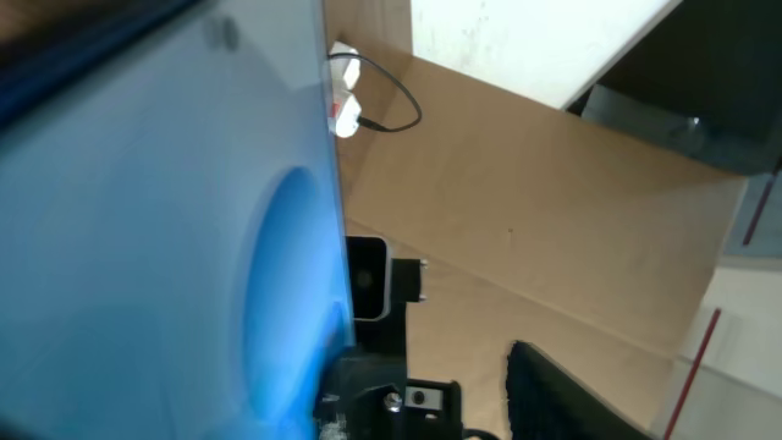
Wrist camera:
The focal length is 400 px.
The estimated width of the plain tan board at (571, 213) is 396 millimetres.
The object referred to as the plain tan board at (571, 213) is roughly 732 millimetres long.
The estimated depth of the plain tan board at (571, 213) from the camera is 847 millimetres.
